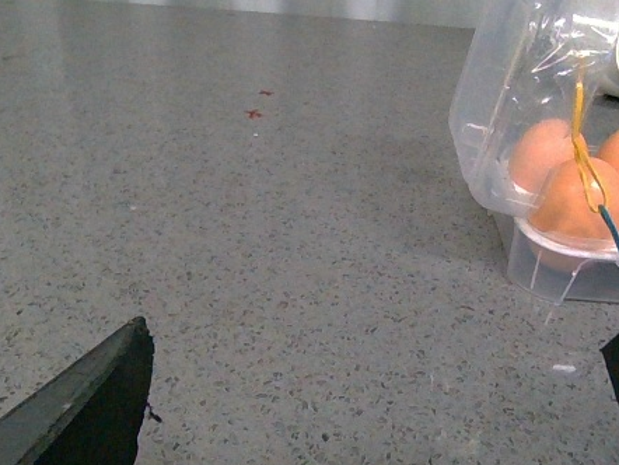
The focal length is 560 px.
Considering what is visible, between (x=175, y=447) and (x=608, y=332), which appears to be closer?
(x=175, y=447)

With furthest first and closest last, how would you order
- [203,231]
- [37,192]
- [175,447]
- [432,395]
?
1. [37,192]
2. [203,231]
3. [432,395]
4. [175,447]

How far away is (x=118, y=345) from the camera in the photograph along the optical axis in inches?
3.56

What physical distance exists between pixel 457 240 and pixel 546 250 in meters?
0.061

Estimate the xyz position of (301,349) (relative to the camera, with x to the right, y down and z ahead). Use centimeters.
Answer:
(-0.3, 4.8, 23.1)

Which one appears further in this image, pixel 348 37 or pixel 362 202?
pixel 348 37

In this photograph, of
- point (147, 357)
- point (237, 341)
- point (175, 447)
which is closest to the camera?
point (147, 357)

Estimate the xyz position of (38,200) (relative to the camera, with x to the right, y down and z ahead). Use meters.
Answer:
(-0.153, -0.018, 0.320)

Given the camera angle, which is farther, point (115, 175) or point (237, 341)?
point (115, 175)

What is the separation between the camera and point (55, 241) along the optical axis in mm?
288

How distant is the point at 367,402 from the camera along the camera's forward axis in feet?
0.689

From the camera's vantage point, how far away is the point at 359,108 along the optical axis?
18.02 inches

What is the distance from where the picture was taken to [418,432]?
20.0cm

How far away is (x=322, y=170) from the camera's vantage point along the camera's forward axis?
365 mm

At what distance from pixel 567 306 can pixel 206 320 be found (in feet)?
0.549

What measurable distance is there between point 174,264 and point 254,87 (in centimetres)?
25.6

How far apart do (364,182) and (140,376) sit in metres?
0.270

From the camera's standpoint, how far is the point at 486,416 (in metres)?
0.206

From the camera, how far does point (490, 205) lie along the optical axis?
26.6cm

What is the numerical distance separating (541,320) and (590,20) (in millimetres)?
129

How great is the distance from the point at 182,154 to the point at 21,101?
16.3 cm

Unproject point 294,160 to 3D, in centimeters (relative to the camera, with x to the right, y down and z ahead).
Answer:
(-1.0, -4.8, 37.5)

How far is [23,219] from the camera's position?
0.999ft
